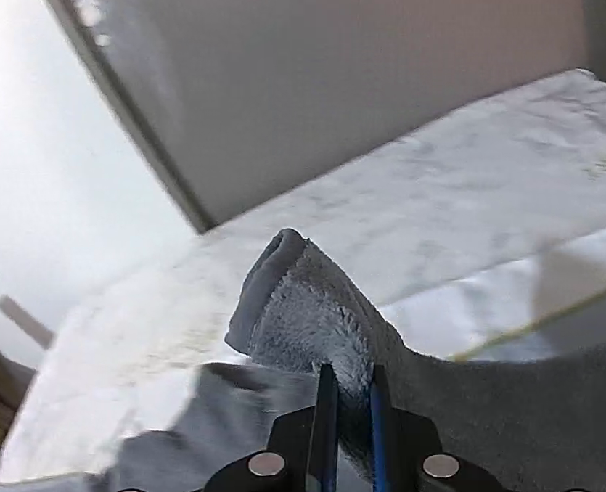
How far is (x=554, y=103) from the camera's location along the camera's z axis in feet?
1.560

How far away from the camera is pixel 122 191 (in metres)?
0.681

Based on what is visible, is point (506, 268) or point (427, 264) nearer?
point (506, 268)

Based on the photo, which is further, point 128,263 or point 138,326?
point 128,263

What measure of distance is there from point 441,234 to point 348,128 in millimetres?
286

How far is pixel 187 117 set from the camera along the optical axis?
63.4 centimetres

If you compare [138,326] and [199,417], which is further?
[138,326]

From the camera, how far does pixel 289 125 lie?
0.633 metres

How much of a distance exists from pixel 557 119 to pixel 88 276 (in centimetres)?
80.9

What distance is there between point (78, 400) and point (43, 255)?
1.213 feet

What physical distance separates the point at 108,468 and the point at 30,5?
24.54 inches

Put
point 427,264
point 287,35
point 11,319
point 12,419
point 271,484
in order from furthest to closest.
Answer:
point 11,319 → point 12,419 → point 287,35 → point 427,264 → point 271,484

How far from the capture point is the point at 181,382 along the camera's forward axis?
43.2cm

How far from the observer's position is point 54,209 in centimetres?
70.6

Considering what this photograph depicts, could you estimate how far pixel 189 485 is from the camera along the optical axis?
29.9 centimetres

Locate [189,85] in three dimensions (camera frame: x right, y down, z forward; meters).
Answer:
(-0.167, -0.232, 0.606)

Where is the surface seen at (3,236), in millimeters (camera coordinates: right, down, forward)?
(-597, -26, 745)

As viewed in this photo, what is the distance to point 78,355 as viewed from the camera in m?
0.617

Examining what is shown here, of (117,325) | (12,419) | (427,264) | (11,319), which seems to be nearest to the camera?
(427,264)

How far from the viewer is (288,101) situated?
61.2cm

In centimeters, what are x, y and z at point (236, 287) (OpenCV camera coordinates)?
(-7.8, 4.7, 52.0)

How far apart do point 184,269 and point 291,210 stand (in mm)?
180

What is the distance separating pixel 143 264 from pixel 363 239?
0.446 m
